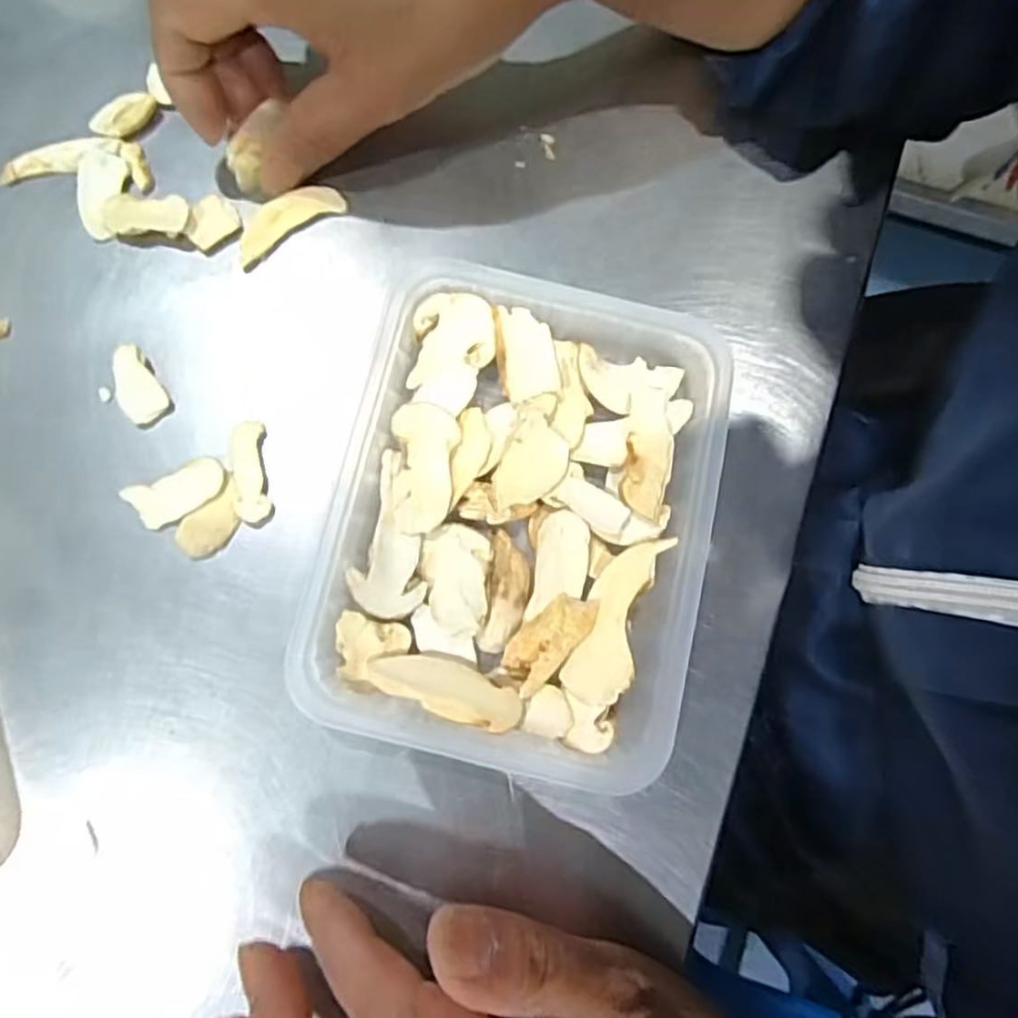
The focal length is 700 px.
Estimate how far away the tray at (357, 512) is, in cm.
24.7
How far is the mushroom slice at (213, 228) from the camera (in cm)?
27.6
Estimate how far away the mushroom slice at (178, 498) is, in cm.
25.5
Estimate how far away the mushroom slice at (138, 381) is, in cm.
26.4
